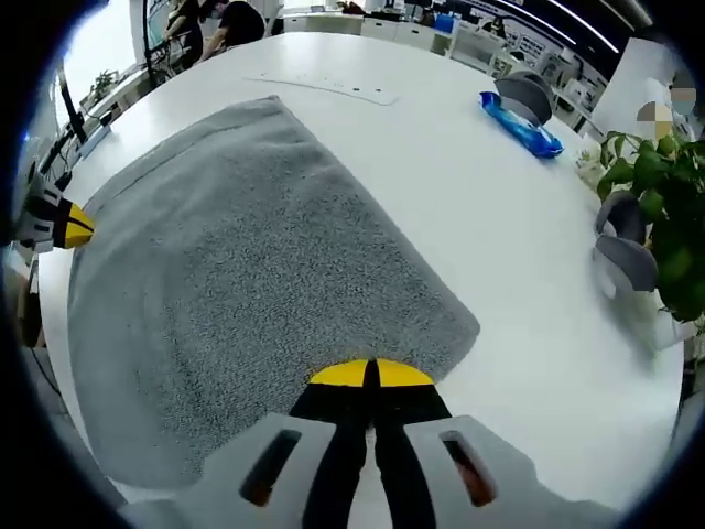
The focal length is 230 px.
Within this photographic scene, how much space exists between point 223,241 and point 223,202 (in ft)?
0.119

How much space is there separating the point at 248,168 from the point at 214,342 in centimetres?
13.6

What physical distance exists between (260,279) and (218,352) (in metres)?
0.051

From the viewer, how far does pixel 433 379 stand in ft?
0.361

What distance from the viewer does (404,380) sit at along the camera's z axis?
3.31 inches

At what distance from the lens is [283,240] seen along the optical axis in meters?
0.140

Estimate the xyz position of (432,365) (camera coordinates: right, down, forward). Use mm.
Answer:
(36, 58, 113)

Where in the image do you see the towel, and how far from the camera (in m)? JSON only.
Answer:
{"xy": [243, 254], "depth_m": 0.133}

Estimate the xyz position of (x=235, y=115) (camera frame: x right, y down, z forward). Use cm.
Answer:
(-15.4, -16.9, 20.7)

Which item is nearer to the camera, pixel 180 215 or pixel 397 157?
pixel 180 215

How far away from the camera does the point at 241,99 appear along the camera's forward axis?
0.808 ft

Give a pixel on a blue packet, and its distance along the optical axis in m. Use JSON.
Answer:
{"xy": [518, 122], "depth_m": 0.270}

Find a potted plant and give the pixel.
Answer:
(661,187)

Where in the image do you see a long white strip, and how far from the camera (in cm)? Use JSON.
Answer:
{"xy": [329, 89], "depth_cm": 27.0}

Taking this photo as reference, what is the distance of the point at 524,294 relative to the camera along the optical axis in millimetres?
153

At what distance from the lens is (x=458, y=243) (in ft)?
0.545

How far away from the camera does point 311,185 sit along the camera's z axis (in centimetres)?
16.2

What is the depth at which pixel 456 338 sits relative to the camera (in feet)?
0.397

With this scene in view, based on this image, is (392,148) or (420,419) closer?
(420,419)

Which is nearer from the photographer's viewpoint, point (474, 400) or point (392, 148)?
point (474, 400)

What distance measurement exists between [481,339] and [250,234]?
6.59 inches
